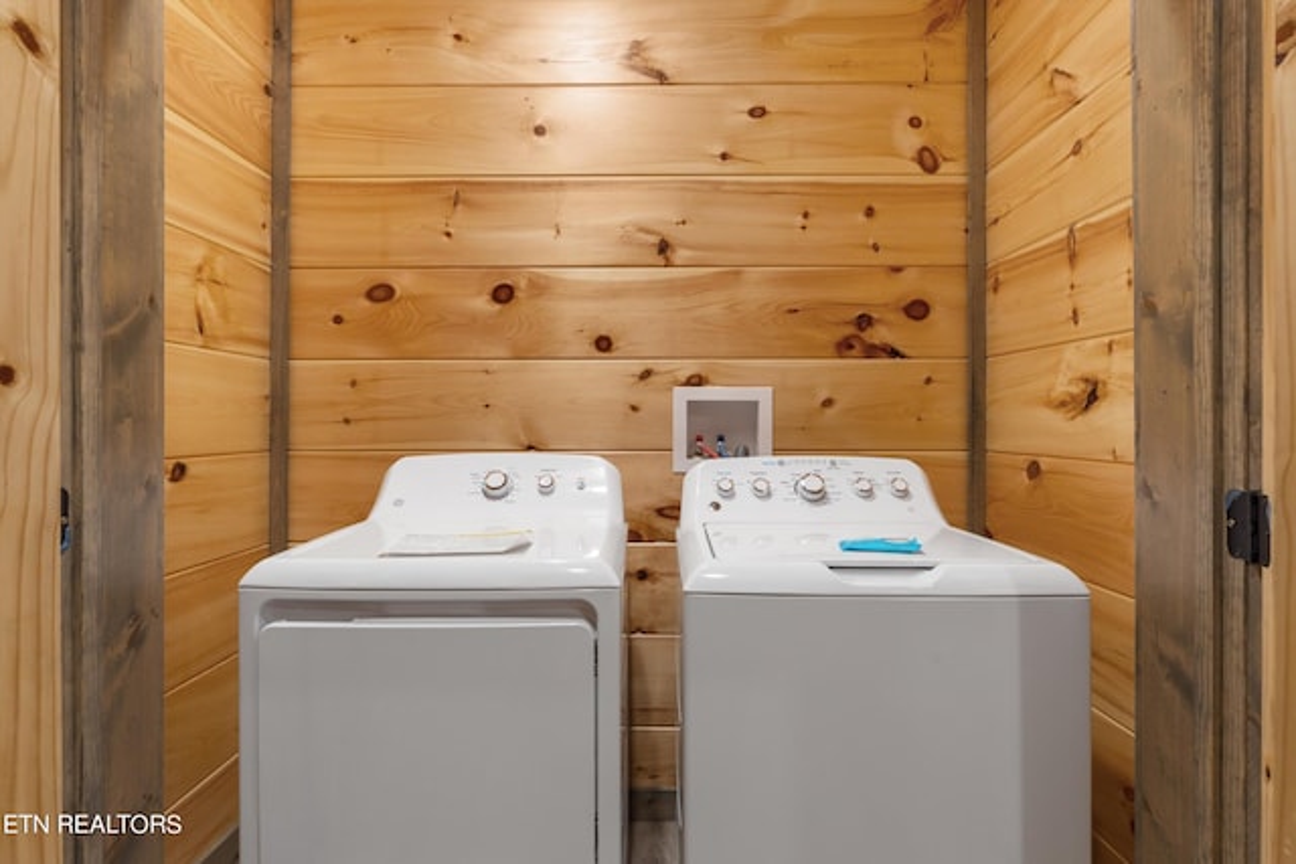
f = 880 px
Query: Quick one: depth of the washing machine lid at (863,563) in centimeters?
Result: 150
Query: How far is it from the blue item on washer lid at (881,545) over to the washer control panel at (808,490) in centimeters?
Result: 37
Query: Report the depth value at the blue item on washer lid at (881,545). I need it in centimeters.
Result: 160
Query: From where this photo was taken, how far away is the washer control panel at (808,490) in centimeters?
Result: 195
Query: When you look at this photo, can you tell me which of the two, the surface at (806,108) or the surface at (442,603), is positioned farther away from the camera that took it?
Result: surface at (806,108)
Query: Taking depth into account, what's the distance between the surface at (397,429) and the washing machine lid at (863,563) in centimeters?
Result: 131
